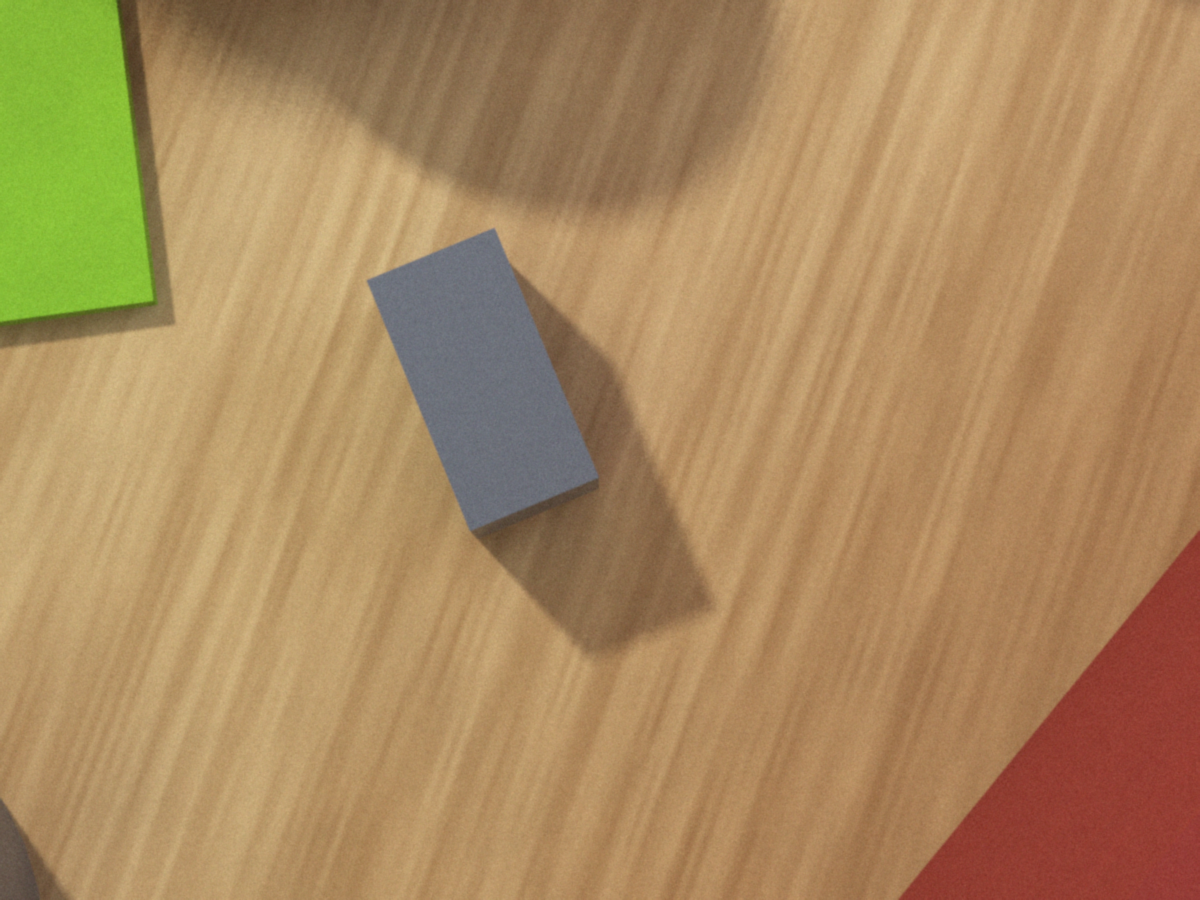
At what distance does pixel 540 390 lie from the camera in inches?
14.18

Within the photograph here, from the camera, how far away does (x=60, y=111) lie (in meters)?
0.383

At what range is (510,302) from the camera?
0.361 m

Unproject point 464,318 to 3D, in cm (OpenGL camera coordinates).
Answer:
(-2.0, 2.0, -36.1)

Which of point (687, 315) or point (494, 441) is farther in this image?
point (687, 315)

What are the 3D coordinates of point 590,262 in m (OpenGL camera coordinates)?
(-0.002, 0.030, -0.386)

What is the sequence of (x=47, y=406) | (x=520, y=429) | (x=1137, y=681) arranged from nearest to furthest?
(x=1137, y=681)
(x=520, y=429)
(x=47, y=406)

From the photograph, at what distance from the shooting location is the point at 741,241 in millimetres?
386

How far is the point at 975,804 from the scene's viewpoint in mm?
378

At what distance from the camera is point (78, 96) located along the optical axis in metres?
0.383

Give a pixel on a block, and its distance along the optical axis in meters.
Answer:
(484, 383), 0.360 meters

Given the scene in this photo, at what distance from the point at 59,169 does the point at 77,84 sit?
1.4 cm

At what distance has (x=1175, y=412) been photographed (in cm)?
38.4

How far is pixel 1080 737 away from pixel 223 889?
0.443 feet

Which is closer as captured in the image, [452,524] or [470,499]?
[470,499]

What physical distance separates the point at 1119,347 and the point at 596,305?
8.4cm

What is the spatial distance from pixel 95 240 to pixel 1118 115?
0.543 feet

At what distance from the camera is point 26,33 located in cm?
38.4
